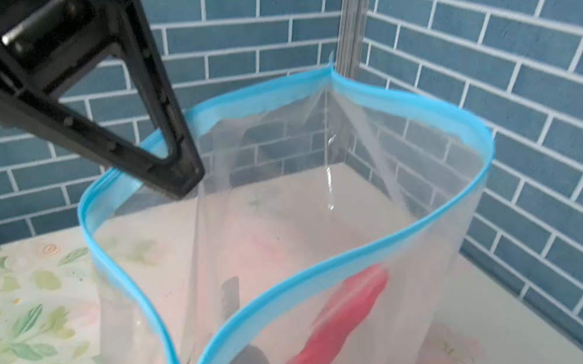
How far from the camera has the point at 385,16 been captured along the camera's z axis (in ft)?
2.33

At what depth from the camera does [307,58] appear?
0.76m

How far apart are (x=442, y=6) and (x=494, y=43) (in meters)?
0.10

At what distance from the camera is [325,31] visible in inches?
29.55

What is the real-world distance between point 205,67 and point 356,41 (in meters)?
0.28

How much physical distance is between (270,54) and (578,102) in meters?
0.45

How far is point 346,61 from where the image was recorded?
2.549 ft

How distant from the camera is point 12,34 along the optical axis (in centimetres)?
11.3

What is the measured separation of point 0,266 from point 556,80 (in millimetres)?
742

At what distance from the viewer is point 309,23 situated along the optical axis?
28.72 inches

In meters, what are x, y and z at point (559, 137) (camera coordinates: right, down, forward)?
(0.316, -0.046, 0.497)

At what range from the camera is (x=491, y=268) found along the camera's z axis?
60.6cm

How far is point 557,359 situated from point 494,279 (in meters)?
0.14

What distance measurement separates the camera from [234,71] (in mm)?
694

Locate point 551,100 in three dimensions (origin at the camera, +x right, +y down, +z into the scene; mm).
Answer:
(306, -87, 502)

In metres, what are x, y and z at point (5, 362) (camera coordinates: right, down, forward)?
(-0.315, 0.186, 0.401)

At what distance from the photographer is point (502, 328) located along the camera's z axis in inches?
19.42

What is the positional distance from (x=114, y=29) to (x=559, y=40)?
0.51 metres
